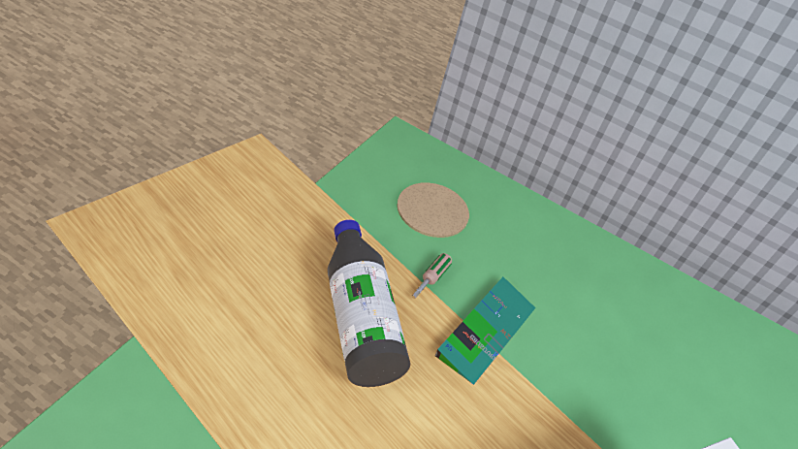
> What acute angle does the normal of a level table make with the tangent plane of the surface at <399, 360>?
0°.
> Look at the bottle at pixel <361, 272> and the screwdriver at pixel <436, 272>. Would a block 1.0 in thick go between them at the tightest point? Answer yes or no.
Yes.
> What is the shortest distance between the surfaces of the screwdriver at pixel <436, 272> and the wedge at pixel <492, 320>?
2.1 in.
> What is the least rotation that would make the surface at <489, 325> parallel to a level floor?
15°.
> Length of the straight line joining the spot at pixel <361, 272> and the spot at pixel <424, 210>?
7.6 in.
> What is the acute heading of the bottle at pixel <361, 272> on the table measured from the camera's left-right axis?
77°.
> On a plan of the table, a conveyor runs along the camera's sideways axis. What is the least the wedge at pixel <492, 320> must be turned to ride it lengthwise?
53°.
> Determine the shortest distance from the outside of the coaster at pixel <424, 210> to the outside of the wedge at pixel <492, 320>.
3.4 in.
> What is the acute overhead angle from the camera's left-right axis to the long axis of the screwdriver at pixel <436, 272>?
57°.
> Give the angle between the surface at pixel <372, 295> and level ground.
3°.
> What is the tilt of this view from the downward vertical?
45°.
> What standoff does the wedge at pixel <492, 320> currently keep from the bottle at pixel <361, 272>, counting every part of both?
1.7 in.
